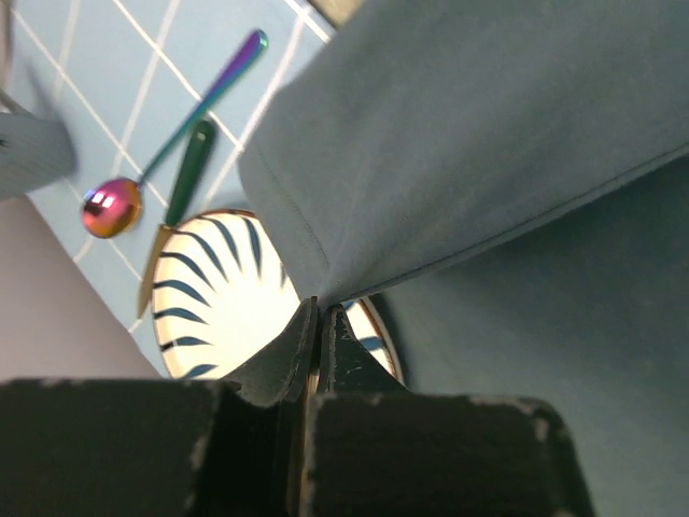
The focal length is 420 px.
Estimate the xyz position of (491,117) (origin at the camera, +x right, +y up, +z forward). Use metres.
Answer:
(0.056, 0.054, 0.157)

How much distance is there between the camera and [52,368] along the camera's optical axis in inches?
13.89

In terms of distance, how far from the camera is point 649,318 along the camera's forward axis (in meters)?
0.165

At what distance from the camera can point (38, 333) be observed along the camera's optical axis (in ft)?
1.201

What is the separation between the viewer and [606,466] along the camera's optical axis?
19.1 centimetres

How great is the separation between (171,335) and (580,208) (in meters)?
0.283

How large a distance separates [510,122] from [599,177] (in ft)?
0.121

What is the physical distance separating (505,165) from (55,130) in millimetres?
342

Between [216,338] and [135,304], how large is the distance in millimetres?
105

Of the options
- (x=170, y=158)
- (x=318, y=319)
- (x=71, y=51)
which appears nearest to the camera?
(x=318, y=319)

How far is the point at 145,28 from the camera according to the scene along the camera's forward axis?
25.5 centimetres

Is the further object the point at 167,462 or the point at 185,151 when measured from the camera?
the point at 185,151

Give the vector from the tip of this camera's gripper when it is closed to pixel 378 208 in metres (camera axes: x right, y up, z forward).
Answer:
(0.020, 0.039, 0.025)

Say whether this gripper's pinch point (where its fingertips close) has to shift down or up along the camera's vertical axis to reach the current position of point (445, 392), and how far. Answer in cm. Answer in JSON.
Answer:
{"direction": "down", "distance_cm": 5.1}

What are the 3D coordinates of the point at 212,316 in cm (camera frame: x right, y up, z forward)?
(-9.1, -3.8, 29.4)

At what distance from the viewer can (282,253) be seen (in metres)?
0.225

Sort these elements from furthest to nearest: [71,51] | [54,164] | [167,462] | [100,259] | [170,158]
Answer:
[100,259]
[54,164]
[71,51]
[170,158]
[167,462]

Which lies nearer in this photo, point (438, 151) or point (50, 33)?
point (438, 151)

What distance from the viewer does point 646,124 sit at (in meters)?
0.141

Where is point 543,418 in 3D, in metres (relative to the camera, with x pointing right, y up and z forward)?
(0.015, -0.012, 0.032)

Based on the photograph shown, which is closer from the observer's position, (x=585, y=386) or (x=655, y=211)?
(x=655, y=211)

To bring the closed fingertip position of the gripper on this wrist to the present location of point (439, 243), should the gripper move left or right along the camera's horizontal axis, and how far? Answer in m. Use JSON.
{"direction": "right", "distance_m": 0.043}

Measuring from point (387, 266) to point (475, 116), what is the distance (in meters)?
0.067

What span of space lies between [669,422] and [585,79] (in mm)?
142

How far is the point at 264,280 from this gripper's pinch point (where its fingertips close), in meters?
0.115

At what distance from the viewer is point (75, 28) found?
0.291m

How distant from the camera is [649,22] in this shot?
0.129m
